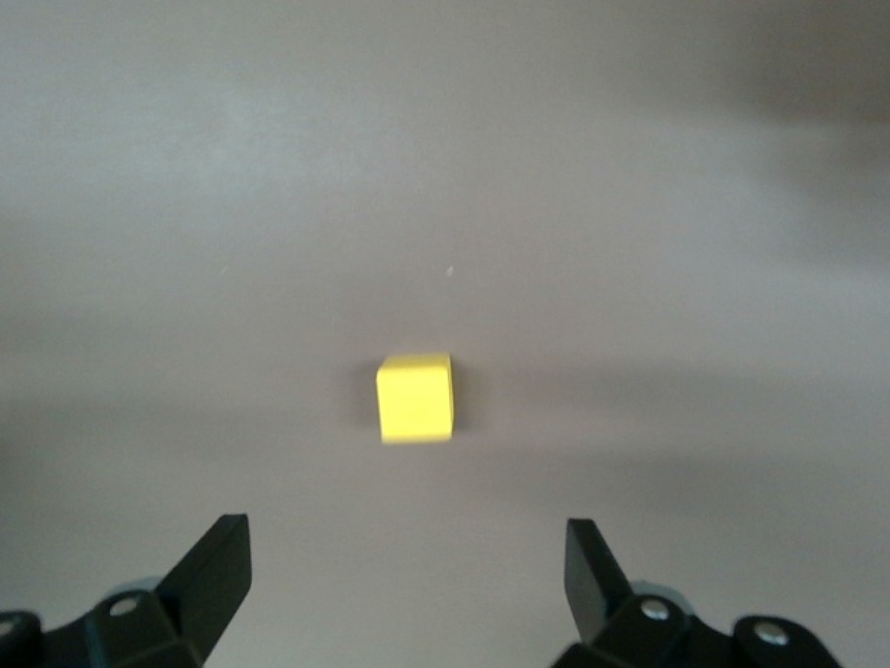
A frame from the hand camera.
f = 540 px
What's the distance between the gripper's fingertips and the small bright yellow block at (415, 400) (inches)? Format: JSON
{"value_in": 8.1}

